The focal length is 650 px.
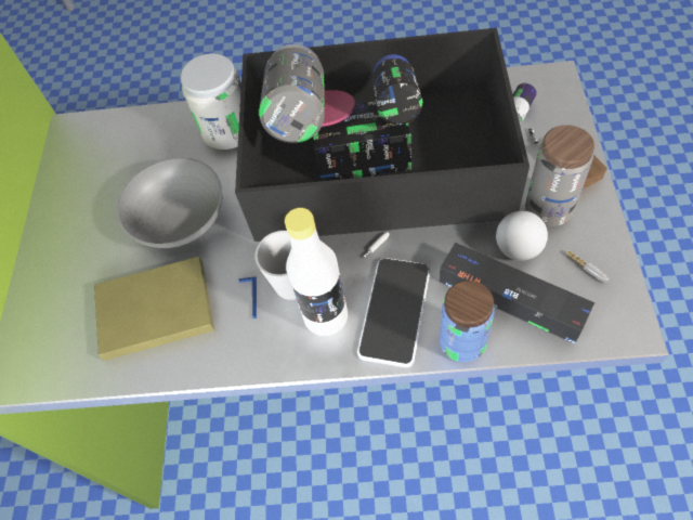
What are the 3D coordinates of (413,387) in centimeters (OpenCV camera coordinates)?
(15.8, 30.2, 153.2)

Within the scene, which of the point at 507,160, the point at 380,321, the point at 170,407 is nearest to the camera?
the point at 380,321

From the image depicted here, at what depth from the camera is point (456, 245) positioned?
863 millimetres

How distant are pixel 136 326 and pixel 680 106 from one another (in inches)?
67.02

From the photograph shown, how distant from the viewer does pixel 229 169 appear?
101.8 centimetres

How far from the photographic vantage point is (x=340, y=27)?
86.31 inches

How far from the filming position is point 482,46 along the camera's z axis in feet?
3.189

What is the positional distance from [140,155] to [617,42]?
5.347ft

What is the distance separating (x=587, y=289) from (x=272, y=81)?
19.64 inches

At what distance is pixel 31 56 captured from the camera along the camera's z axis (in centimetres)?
226.5

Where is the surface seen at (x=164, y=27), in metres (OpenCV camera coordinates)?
(-0.644, -0.820, 2.278)

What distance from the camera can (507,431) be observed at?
1.459m

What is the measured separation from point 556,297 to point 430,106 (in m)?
0.394

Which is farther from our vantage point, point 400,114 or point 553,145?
point 400,114

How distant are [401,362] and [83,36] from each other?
2.010 metres

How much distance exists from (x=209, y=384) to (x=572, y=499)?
0.918 meters

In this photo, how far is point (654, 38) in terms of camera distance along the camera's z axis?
2.030m

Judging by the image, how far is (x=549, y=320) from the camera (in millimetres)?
805

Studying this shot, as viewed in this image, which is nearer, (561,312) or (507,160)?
(561,312)

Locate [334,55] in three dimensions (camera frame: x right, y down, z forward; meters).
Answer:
(-0.019, -0.309, 0.976)

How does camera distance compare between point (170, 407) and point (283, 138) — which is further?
point (170, 407)

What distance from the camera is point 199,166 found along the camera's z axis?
3.204ft

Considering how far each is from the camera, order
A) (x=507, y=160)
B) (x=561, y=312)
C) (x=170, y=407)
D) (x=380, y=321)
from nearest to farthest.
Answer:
(x=561, y=312), (x=380, y=321), (x=507, y=160), (x=170, y=407)
